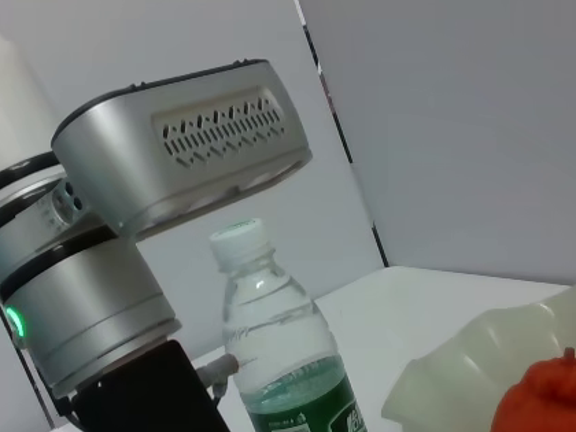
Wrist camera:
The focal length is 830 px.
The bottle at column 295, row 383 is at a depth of 44 centimeters.
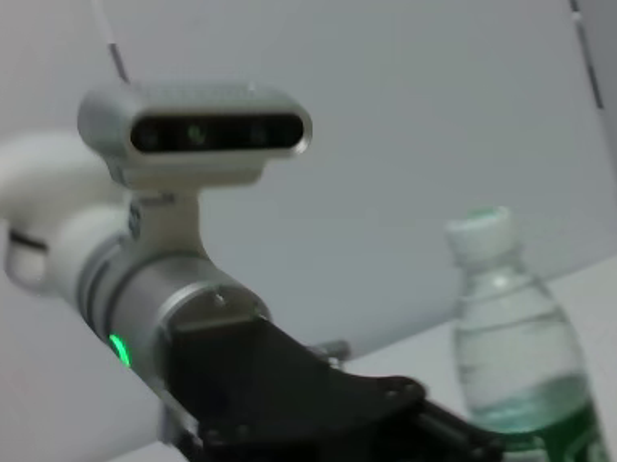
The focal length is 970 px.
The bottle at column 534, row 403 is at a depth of 44 centimeters.
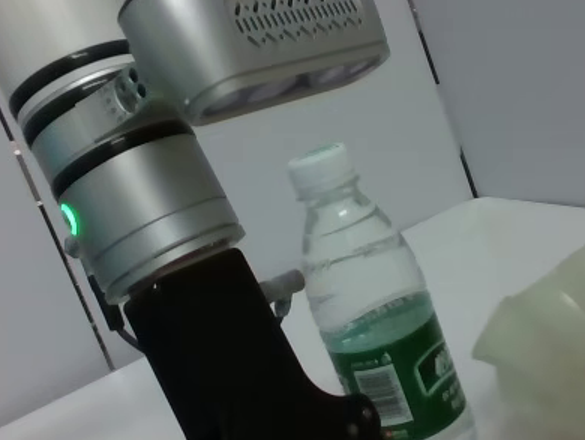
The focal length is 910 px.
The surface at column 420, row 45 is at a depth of 92 centimeters.
